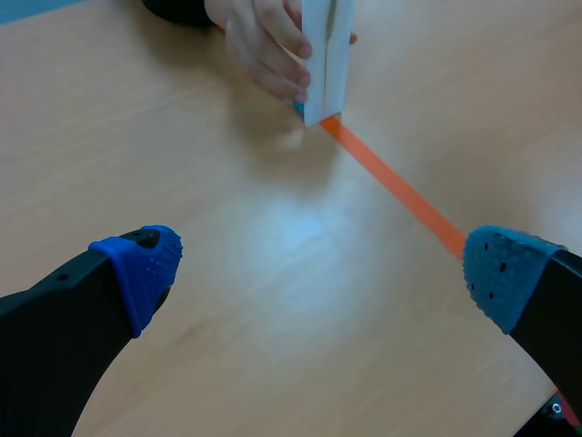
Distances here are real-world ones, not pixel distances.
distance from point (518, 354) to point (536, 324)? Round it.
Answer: 0.20 m.
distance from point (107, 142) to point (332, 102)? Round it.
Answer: 0.23 m.
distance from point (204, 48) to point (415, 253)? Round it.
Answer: 0.34 m.
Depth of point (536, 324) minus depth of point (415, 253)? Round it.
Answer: -0.20 m.
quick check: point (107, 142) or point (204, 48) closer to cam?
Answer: Point (107, 142).
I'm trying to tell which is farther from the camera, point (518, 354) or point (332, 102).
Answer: Point (332, 102).
